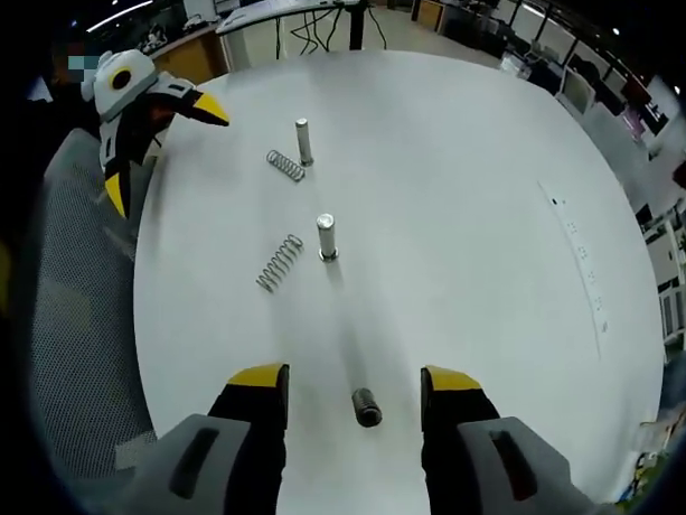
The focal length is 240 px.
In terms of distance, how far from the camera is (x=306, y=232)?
21.8 centimetres

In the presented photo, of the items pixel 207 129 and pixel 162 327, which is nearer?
pixel 162 327

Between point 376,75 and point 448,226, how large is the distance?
0.331 metres

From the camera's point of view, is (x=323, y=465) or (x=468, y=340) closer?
(x=323, y=465)

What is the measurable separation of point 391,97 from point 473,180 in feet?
0.622

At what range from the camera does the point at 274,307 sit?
0.192 metres

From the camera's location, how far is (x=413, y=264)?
207 millimetres

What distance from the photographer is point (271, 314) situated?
189 mm

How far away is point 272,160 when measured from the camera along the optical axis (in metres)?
0.247

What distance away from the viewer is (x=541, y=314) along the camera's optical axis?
18.9 centimetres

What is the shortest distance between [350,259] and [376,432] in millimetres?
153

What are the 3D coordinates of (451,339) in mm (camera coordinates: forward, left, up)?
(182, -95, -71)

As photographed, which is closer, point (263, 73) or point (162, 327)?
point (162, 327)

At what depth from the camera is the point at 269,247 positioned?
0.693 ft

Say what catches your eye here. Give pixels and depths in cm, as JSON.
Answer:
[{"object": "spring", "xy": [367, 408], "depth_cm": 11.5}]

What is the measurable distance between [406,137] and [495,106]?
0.908ft

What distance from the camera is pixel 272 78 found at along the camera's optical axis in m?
0.337

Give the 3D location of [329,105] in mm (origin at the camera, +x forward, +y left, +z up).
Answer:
(294, 21, 221)
